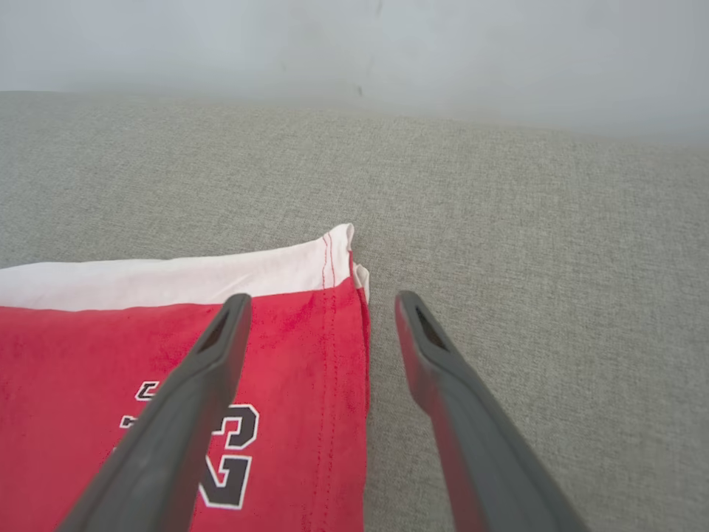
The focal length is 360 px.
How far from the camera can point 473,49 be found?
35.5 centimetres

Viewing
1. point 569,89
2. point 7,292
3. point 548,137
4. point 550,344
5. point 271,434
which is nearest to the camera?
point 271,434

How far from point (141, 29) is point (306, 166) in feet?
1.235

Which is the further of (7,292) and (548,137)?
(548,137)

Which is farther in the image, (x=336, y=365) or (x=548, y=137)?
(x=548, y=137)

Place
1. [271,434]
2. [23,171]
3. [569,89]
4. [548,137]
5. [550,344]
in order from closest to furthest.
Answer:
[271,434], [550,344], [548,137], [23,171], [569,89]

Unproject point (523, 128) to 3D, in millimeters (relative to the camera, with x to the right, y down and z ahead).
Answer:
(107, -86, 238)

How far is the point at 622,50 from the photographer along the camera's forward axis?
32.0cm

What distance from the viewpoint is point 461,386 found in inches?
2.92

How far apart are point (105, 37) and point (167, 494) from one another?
1.955ft

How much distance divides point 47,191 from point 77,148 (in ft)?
0.153

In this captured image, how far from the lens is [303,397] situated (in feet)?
0.460

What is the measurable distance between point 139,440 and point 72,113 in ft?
1.229

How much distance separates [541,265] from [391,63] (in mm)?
301

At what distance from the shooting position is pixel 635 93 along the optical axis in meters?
0.344

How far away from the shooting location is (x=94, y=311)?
174 millimetres

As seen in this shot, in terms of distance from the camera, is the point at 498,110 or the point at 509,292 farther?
the point at 498,110

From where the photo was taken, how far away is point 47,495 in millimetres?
127

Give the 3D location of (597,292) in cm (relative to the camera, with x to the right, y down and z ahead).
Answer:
(11.0, 1.2, 16.5)

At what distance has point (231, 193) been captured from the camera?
0.745 feet

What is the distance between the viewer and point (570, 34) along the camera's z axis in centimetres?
32.2

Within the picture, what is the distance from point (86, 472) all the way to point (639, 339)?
0.238 metres

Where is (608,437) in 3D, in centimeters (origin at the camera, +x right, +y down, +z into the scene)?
(9.6, 6.5, 13.3)
